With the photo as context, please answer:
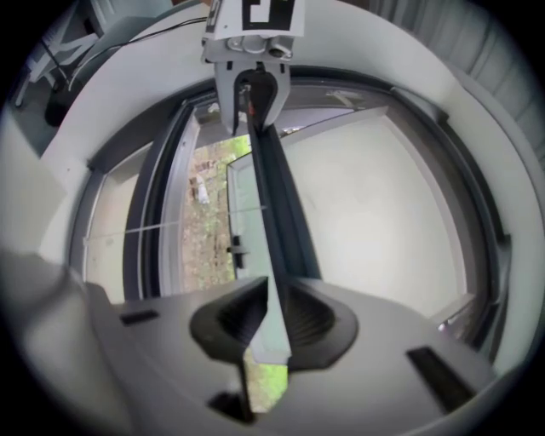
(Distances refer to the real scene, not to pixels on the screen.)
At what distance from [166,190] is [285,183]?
0.671 ft

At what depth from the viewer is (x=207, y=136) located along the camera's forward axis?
1.511 feet

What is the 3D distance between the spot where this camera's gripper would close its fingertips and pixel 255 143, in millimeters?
165

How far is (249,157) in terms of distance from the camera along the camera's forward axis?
1.755ft

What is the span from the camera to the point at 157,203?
0.546 ft

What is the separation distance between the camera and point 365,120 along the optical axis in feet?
1.33

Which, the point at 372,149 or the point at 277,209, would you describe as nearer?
the point at 277,209

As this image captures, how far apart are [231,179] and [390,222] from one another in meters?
0.62

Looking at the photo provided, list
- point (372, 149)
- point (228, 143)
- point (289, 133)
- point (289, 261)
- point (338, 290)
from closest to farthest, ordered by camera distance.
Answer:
point (338, 290)
point (289, 261)
point (372, 149)
point (289, 133)
point (228, 143)

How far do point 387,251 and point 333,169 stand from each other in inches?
12.43

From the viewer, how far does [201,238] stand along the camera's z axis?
4.754ft

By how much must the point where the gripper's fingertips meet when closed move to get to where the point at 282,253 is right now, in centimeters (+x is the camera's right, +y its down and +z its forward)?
(1.3, -1.6, 1.3)

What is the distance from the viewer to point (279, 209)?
0.430 feet

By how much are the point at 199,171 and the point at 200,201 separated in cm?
54.9

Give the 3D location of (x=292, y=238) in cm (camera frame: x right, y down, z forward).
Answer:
(1.6, 2.3, 12.0)

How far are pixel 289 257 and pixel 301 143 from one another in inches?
20.14

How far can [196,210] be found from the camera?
1.51 m

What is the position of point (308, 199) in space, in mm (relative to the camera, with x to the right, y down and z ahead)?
(109, -51, 416)

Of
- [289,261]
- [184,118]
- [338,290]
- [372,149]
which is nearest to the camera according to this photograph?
[338,290]

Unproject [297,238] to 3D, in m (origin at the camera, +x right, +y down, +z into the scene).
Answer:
(0.021, 0.023, 0.119)

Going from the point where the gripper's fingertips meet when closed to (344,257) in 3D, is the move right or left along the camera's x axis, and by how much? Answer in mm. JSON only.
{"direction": "right", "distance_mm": 204}

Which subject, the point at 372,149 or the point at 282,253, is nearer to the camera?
the point at 282,253

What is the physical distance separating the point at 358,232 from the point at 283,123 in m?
0.49

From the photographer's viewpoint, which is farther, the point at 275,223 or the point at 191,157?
the point at 191,157

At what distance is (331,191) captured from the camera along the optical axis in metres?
0.40

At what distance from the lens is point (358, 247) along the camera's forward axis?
1.071ft

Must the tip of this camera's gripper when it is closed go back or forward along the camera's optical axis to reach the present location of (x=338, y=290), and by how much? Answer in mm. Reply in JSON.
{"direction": "back", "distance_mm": 36}
